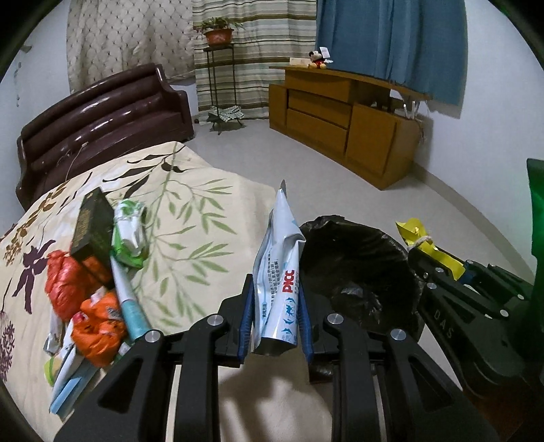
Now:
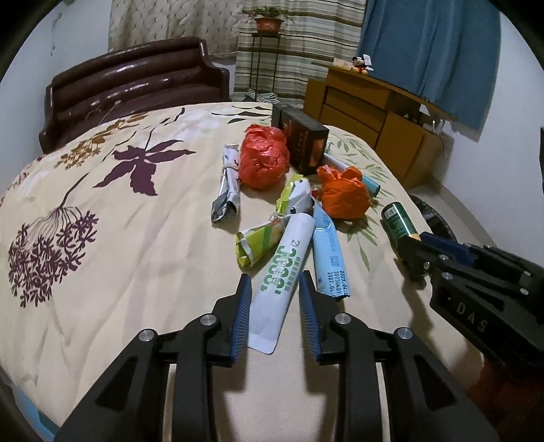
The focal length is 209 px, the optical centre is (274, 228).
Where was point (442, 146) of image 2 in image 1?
[420, 131]
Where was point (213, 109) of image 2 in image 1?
[107, 172]
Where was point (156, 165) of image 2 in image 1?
[34, 278]
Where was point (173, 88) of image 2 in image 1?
[137, 119]
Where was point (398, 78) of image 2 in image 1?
[362, 65]
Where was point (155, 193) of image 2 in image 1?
[31, 311]
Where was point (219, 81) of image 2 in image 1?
[179, 105]
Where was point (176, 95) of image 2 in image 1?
[138, 128]
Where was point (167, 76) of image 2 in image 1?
[129, 108]
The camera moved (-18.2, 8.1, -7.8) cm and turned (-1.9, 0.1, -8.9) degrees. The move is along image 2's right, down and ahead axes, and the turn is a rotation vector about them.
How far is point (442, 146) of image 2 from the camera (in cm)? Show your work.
Same point in image 1: (420, 131)
Lens distortion: too large to triangulate
Depth ≈ 110.7 cm
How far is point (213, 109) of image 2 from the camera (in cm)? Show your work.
Same point in image 1: (107, 172)
Lens distortion: too large to triangulate
Depth ≈ 38.4 cm
